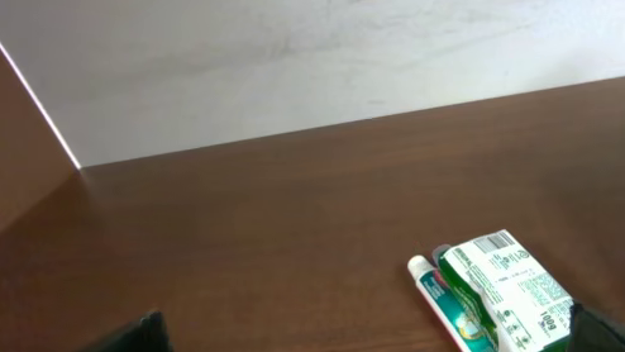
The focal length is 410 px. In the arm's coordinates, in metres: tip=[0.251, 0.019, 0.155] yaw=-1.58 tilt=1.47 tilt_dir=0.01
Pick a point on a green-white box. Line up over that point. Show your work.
Green-white box: at (510, 299)
Going straight down, the gripper lands: below the image
Error right in the image ≈ 0.061 m
Error up in the image ≈ 0.109 m
Image right, in the arm's axes = (cos(yaw), sin(yaw)) = (cos(-1.58), sin(-1.58)) = (-0.009, -1.000)
Image up, in the arm's axes = (-sin(yaw), cos(yaw)) = (1.000, -0.009)
Move = error right × image right + error up × image up = 0.061 × (-0.009, -1.000) + 0.109 × (1.000, -0.009) = (0.108, -0.062) m
New position = tip + move = (0.251, 0.019) + (0.108, -0.062) = (0.359, -0.043) m
Distance to move = √(0.108² + (-0.062)²) = 0.125 m
Lined up before the move (within 0.02 m)? 0.125 ≥ 0.02, so no
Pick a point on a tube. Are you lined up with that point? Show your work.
Tube: at (454, 326)
Going straight down, the gripper lands: below the image
Error right in the image ≈ 0.028 m
Error up in the image ≈ 0.118 m
Image right, in the arm's axes = (cos(yaw), sin(yaw)) = (cos(-1.58), sin(-1.58)) = (-0.009, -1.000)
Image up, in the arm's axes = (-sin(yaw), cos(yaw)) = (1.000, -0.009)
Move = error right × image right + error up × image up = 0.028 × (-0.009, -1.000) + 0.118 × (1.000, -0.009) = (0.118, -0.029) m
New position = tip + move = (0.251, 0.019) + (0.118, -0.029) = (0.369, -0.010) m
Distance to move = √(0.118² + (-0.029)²) = 0.122 m
Lined up (within 0.02 m)? 0.122 ≥ 0.02, so no
